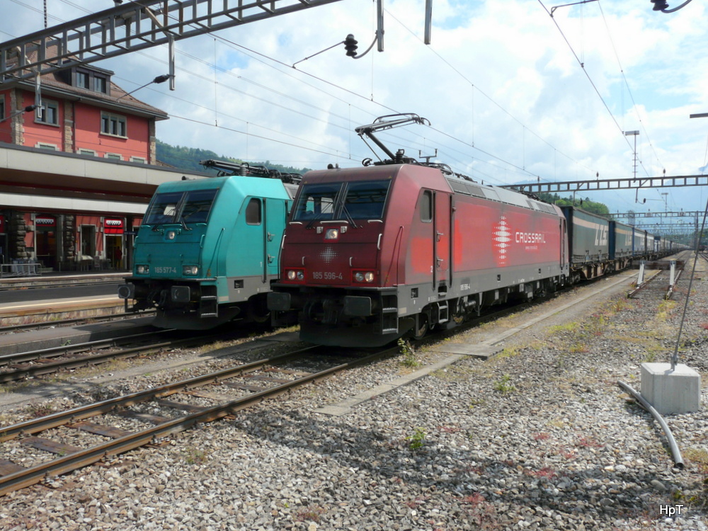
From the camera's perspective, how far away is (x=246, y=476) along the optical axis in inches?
192

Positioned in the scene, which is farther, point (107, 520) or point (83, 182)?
point (83, 182)

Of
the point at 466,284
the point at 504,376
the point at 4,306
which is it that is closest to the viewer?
the point at 504,376

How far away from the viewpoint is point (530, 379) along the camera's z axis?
826 cm

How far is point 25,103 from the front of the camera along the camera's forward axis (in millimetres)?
33875

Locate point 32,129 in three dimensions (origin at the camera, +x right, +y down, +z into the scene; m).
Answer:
(-19.46, -8.26, 33.88)

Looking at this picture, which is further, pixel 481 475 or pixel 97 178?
pixel 97 178

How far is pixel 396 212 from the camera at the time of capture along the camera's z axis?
919cm

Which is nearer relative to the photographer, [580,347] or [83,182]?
[580,347]

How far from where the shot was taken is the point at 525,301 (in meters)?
18.5

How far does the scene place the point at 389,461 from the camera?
5.17 meters

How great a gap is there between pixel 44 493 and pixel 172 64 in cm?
931

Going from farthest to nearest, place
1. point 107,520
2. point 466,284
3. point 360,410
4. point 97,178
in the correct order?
point 97,178, point 466,284, point 360,410, point 107,520

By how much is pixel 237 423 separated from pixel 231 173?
8.40 metres

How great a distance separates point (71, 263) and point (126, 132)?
32.8ft

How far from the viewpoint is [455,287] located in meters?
11.1

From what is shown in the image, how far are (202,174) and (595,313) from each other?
19.3 m

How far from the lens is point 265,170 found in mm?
13281

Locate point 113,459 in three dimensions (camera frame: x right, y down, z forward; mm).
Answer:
(-2219, 1794, 5160)

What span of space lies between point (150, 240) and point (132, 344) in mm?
2153

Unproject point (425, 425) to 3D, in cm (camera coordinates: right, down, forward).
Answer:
(78, 175, 614)

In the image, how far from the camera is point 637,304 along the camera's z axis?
1764 centimetres

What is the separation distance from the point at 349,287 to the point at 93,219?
3346cm
